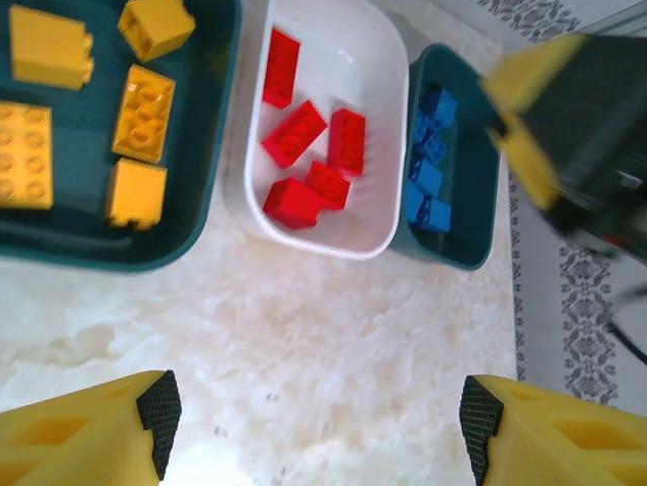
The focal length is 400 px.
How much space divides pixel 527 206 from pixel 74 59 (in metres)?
0.689

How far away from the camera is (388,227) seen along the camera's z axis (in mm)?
379

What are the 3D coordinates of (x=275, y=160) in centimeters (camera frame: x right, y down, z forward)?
(-4.4, -7.6, 36.9)

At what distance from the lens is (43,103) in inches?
10.64

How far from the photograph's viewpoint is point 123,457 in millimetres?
69

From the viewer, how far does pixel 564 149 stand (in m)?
0.153

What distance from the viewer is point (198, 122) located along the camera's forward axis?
302 mm

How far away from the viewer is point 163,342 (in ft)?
1.016

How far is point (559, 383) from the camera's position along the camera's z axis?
0.649 meters

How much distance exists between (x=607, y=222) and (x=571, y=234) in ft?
0.131

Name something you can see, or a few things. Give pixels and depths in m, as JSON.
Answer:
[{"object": "bare marble tabletop", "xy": [304, 335], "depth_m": 0.390}, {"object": "white tub", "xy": [350, 58], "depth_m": 0.439}]

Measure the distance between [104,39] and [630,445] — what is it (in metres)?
0.366

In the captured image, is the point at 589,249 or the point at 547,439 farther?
the point at 589,249

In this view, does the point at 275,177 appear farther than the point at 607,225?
Yes

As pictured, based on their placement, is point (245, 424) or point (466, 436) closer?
point (466, 436)

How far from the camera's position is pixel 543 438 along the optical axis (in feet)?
0.207

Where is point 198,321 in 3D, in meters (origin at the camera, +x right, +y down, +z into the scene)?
(-0.103, 0.065, 0.328)

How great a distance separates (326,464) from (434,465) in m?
0.176
